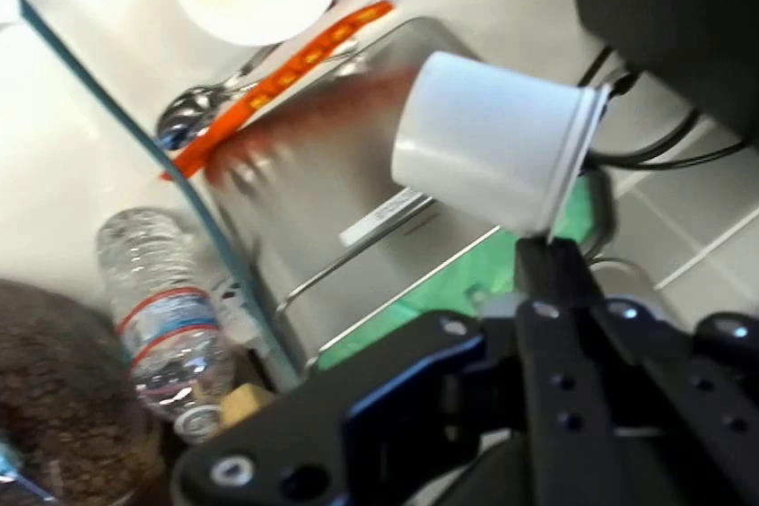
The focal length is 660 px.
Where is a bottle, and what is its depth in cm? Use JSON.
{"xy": [173, 340], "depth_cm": 43.5}
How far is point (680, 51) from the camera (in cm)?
51.0
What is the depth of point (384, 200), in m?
0.44
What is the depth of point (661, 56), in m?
0.54
